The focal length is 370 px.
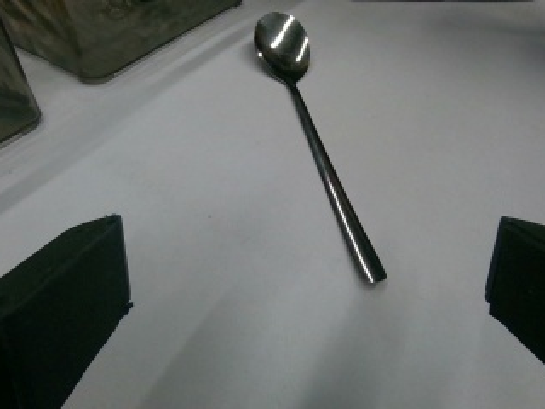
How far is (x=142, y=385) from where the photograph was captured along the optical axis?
0.112 m

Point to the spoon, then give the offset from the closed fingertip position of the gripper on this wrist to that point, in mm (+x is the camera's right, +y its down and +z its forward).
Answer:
[322,162], offset (14, -28, 68)

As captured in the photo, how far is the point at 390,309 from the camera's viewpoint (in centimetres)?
13.9

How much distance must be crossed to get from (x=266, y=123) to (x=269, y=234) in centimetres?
7.1

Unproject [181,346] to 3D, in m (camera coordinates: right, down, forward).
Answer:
(-0.030, 0.047, 0.121)

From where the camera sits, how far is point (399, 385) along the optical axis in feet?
0.398

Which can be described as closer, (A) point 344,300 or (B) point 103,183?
(A) point 344,300

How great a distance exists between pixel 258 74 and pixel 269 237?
0.119m

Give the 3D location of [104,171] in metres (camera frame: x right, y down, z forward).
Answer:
(-0.074, -0.015, 0.163)

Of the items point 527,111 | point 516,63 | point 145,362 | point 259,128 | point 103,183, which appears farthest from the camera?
point 516,63

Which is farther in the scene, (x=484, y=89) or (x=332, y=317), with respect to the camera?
(x=484, y=89)

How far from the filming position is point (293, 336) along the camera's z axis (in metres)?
0.128

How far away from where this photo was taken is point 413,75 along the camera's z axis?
247 mm

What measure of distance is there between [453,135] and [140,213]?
0.572 feet

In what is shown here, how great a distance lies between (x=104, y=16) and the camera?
0.182 meters

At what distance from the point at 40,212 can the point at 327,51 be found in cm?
20.0

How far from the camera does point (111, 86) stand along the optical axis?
7.93 inches

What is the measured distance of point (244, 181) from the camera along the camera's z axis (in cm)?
16.9
